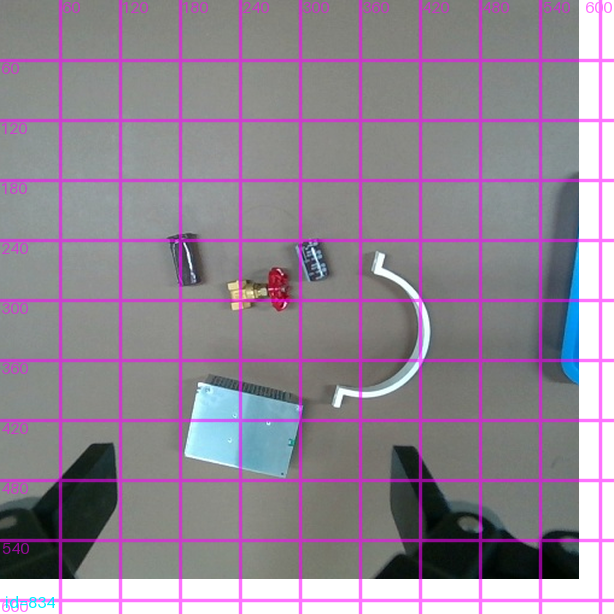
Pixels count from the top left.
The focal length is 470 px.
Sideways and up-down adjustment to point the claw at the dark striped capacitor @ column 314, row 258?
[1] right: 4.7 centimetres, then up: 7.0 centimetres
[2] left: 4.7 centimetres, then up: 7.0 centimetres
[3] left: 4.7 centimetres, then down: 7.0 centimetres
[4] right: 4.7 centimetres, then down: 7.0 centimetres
1

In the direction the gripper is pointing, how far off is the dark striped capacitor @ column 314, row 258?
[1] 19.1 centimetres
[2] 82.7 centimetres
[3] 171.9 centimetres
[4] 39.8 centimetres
4

